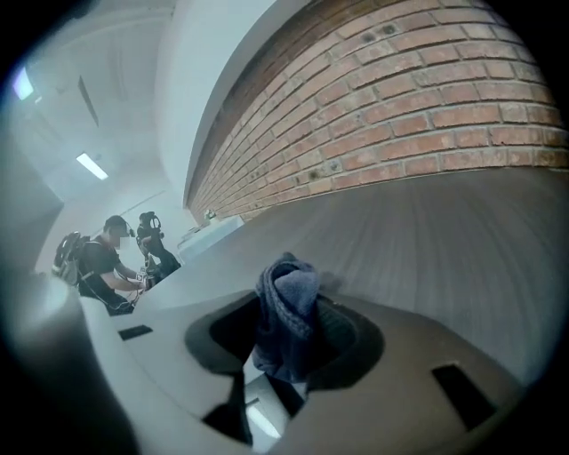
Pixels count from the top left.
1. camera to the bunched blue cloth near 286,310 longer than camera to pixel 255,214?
No
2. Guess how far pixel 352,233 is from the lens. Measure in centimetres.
21.8 cm
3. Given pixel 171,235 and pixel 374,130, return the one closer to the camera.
Pixel 374,130
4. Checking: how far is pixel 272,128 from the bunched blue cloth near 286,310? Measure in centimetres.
65.7 cm
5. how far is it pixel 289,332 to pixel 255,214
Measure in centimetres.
95.4 cm
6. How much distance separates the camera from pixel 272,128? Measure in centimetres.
52.1 cm
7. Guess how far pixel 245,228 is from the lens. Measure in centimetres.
57.1 cm
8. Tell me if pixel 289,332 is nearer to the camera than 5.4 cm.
No
